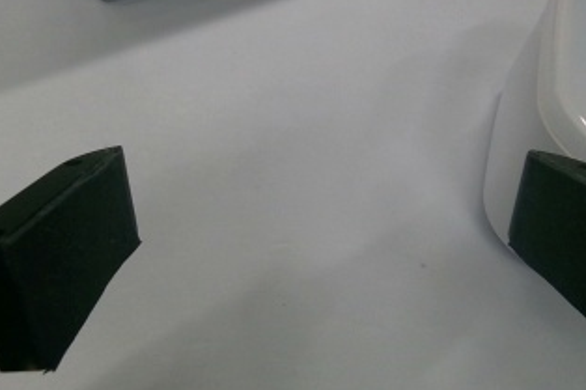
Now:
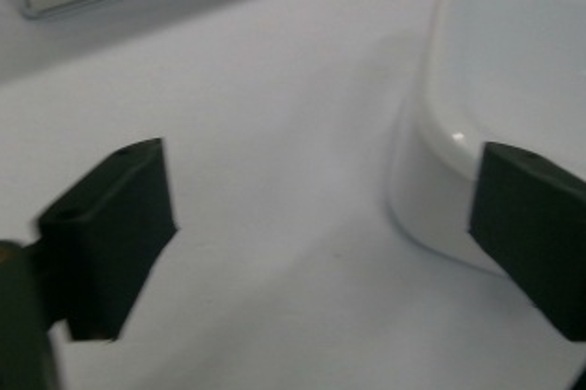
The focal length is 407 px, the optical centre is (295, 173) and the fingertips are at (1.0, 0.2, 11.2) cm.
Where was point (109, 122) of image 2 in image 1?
[180, 107]
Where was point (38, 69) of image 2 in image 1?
[112, 52]
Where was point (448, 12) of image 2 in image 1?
out of view
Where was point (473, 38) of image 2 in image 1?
out of view
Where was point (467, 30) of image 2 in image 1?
out of view
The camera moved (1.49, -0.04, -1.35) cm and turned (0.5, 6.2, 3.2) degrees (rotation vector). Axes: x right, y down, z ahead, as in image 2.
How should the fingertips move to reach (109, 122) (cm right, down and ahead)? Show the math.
Same point in image 1: (180, 107)
Lens distortion: small, but there's too little parallax to triangulate reliably
Depth ≈ 19.2 cm
Right of the camera = (x - centre x) * depth / focal length = (109 - 295) * 19.2 / 407 = -8.8 cm
Down from the camera = (y - centre y) * depth / focal length = (122 - 173) * 19.2 / 407 = -2.4 cm
Offset = (right, down, depth) - fingertips = (-8.8, -2.4, 19.2) - (1.0, 0.2, 11.2) = (-9.8, -2.6, 8.0) cm
Would closing now pinch that exact spot? no
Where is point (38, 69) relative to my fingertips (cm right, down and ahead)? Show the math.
Same point in image 1: (112, 52)
Lens distortion: small, but there's too little parallax to triangulate reliably
Depth ≈ 20.8 cm
Right of the camera ≈ -13.3 cm
Down from the camera ≈ -5.4 cm
Offset = (right, down, depth) - fingertips = (-13.3, -5.4, 20.8) - (1.0, 0.2, 11.2) = (-14.3, -5.6, 9.6) cm
Would closing now pinch that exact spot? no
